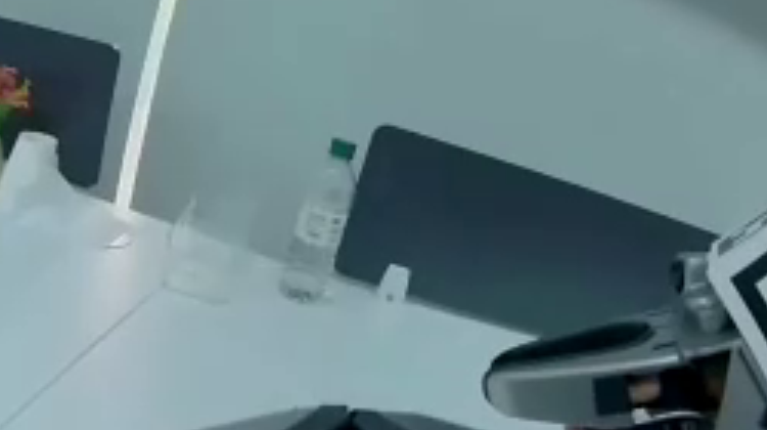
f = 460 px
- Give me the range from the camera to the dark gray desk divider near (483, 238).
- ~65.9 cm
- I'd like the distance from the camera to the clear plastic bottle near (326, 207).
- ~57.2 cm
